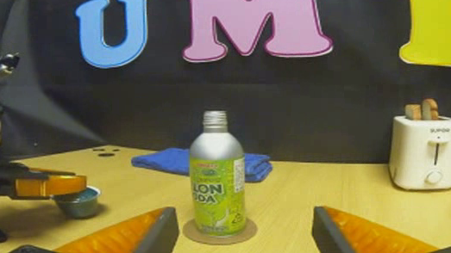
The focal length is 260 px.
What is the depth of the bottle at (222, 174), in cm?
29.7
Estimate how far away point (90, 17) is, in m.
0.664
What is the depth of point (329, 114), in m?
0.598
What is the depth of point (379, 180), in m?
0.485
